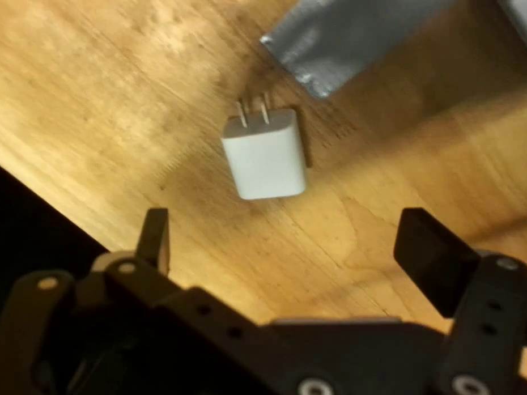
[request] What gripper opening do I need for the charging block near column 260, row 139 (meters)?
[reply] About 0.042 m.
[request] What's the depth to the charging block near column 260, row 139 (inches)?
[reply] About 8.9 in.
